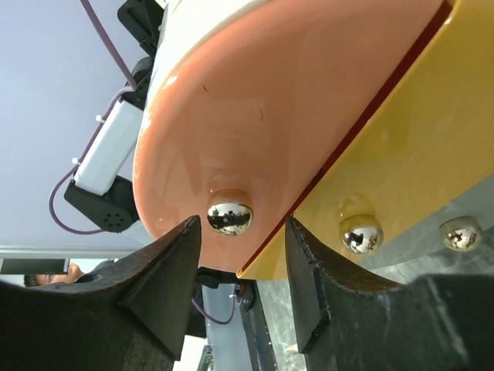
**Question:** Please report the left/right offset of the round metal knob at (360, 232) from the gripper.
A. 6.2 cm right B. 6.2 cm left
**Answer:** A. 6.2 cm right

